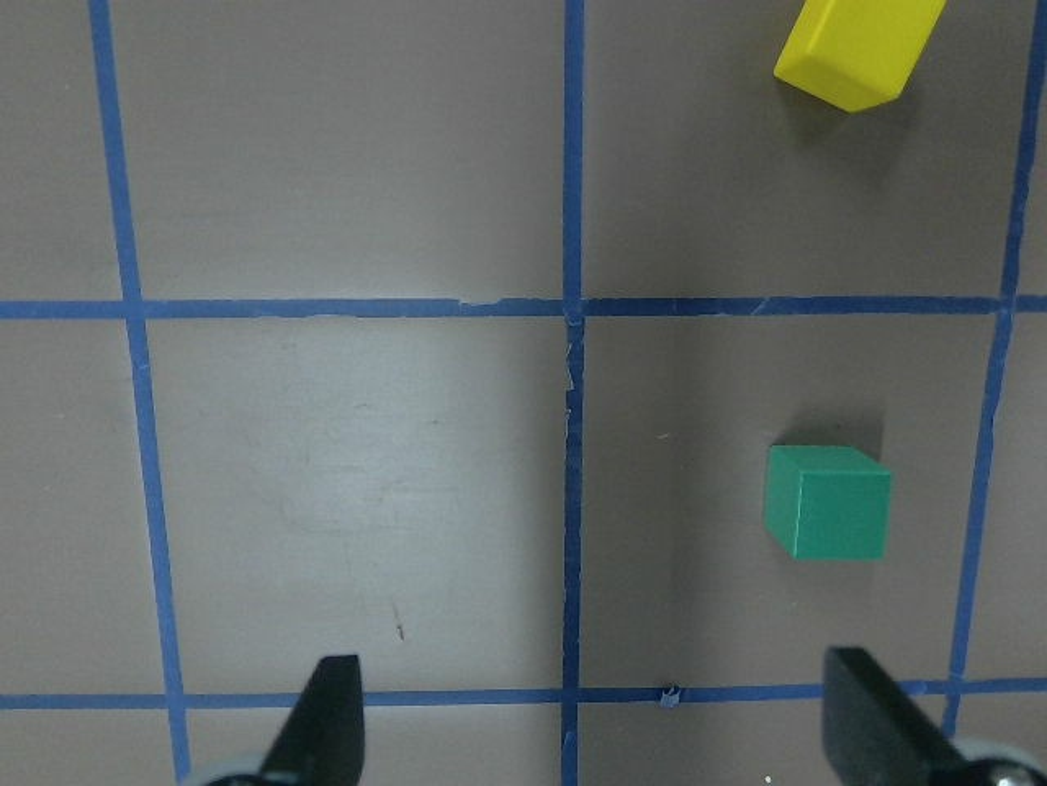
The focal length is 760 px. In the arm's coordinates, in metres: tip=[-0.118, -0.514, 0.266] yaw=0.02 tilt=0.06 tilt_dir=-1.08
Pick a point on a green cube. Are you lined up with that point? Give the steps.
Green cube: pixel (826, 503)
Where the gripper would land: (539, 416)
Gap right in the picture: about 0.145 m
Gap up in the picture: about -0.040 m
Picture right, in the arm's axes = (cos(yaw), sin(yaw)) = (cos(0.02), sin(0.02)) = (1.000, 0.020)
Picture up, in the arm's axes = (-sin(yaw), cos(yaw)) = (-0.020, 1.000)
Move = gap right * picture right + gap up * picture up = 0.145 * (1.000, 0.020) + (-0.040) * (-0.020, 1.000) = (0.146, -0.037) m
Target = tip + move = (-0.118, -0.514) + (0.146, -0.037) = (0.028, -0.551) m
Length of the move = sqrt(0.146^2 + (-0.037)^2) = 0.151 m
Lined up (within 0.02 m)? 0.151 >= 0.02, so no
